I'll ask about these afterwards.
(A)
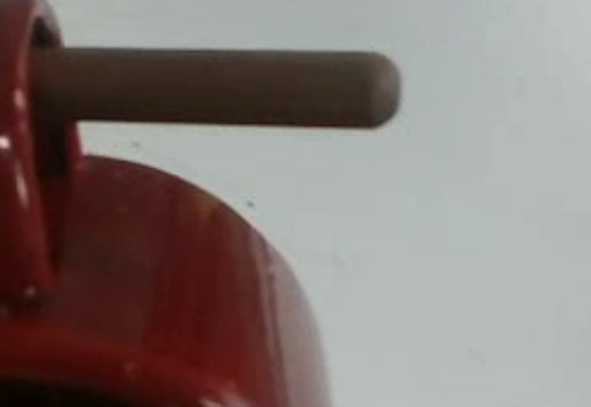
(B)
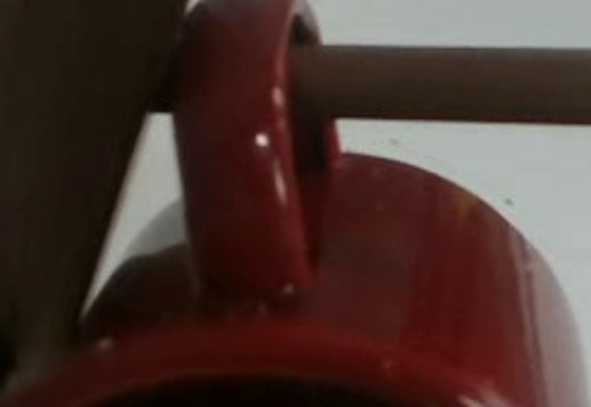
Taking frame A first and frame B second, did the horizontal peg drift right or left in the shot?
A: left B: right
B
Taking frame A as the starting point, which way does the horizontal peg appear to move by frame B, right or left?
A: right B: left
A
